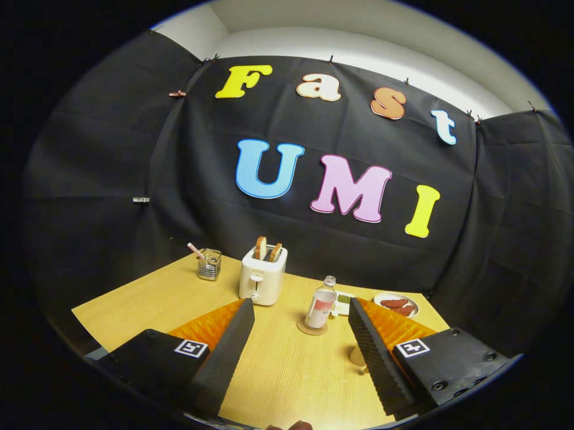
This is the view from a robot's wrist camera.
How far do you reckon the spot @ [396, 303] is from the bottle @ [321, 306], in m? No need to be exact. -> 0.41
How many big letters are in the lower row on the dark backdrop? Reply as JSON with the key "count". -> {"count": 3}
Compute the depth of the spot @ [311, 328] in camera coordinates. Answer in m. No need to be exact. -> 0.46
depth check: the white toaster @ [262, 278] beyond the surface at [292, 336]? -> yes
Estimate the distance that separates the spot @ [311, 328] and the spot @ [357, 357]. Answer in m. No need to be exact. -> 0.17
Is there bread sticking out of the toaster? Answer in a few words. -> Yes, there is
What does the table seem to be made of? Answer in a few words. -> Light-coloured wood
